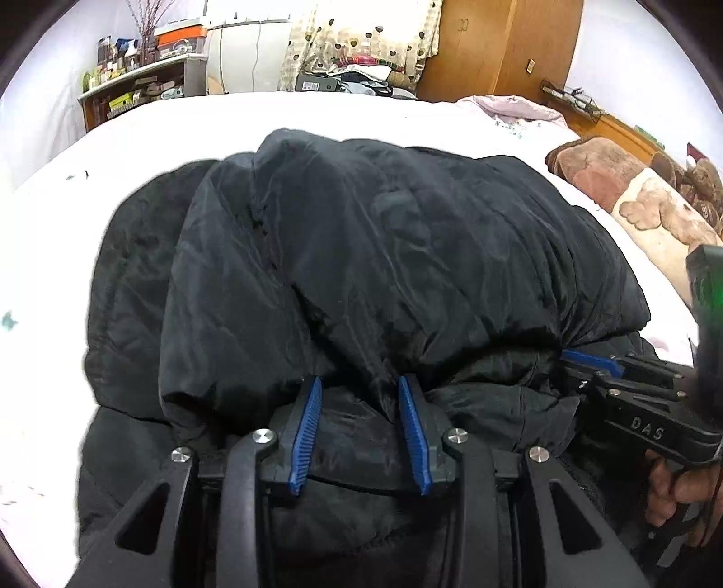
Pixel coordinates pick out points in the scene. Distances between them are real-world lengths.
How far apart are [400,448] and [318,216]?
0.105 meters

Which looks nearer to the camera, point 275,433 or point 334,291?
point 275,433

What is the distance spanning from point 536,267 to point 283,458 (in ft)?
0.509

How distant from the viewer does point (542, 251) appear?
139 mm

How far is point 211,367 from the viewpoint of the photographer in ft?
0.290

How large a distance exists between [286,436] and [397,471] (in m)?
0.043

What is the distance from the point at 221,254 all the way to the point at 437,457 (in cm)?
10.9

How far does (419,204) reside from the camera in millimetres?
136

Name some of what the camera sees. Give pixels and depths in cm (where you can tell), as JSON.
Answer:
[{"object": "large puffy jacket", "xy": [362, 272], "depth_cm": 11.8}, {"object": "white bed", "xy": [136, 136]}, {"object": "cluttered shelf", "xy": [136, 86]}, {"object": "brown blanket", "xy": [601, 172]}]

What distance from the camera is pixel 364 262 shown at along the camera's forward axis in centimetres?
11.9

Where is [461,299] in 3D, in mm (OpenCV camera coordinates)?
(49, -5, 123)

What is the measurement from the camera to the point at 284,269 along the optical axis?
0.118 meters

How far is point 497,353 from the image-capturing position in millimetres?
123

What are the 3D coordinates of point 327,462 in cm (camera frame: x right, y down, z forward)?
(-1.0, 5.3, 8.7)

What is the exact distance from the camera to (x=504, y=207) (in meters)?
0.148

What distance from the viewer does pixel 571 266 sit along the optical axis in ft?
0.474

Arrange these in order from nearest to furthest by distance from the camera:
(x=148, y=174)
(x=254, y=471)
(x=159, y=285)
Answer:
(x=254, y=471) → (x=159, y=285) → (x=148, y=174)

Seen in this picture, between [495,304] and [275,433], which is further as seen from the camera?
[495,304]
